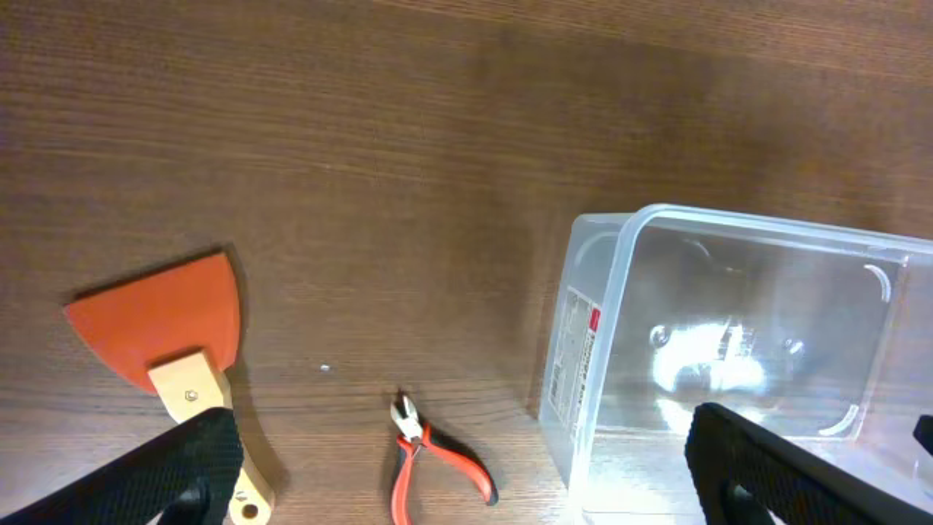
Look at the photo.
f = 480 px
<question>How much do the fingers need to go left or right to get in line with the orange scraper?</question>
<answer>192 mm to the left</answer>
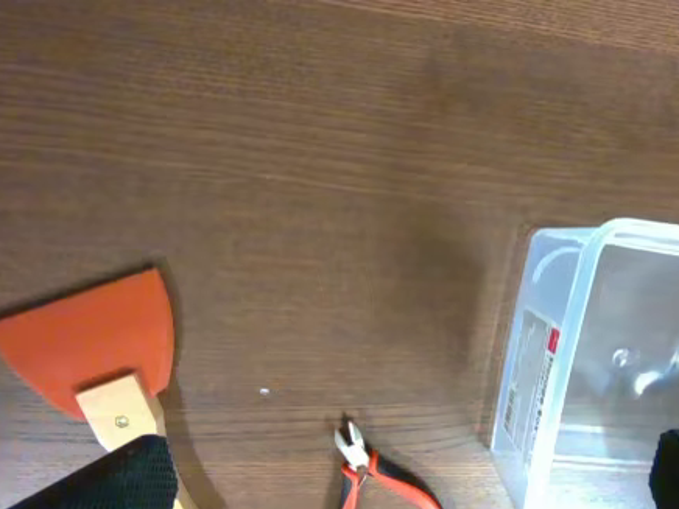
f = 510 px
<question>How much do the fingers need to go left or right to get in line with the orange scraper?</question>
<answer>191 mm to the left</answer>
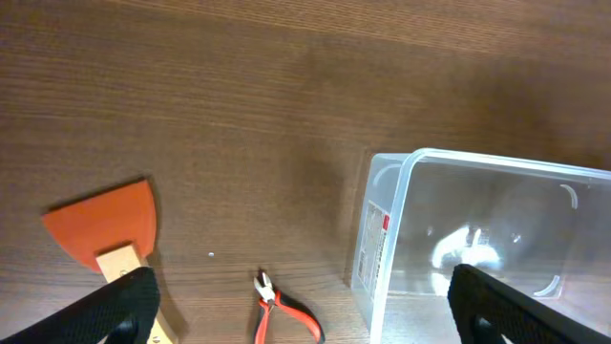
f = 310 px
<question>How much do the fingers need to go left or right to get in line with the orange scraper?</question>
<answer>193 mm to the left</answer>
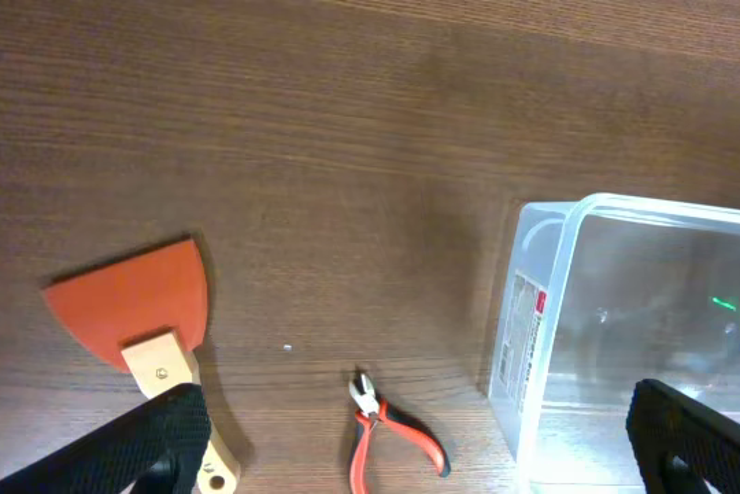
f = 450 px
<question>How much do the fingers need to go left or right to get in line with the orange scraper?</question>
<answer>192 mm to the left</answer>
